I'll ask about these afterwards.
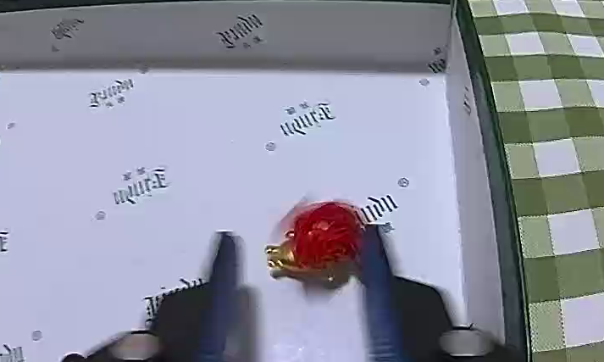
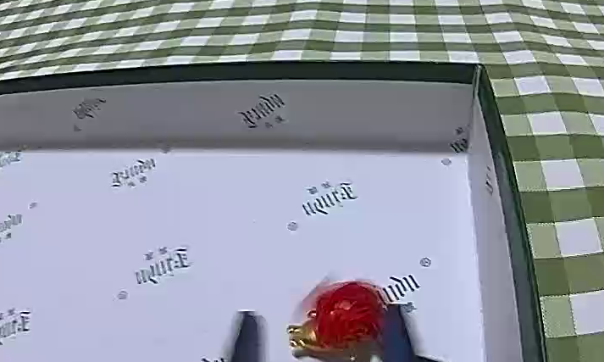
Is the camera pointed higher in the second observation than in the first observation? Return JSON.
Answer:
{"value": "yes"}
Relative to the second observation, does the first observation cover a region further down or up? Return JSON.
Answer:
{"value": "down"}
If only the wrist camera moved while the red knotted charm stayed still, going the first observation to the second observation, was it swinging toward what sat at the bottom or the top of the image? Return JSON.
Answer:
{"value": "the top"}
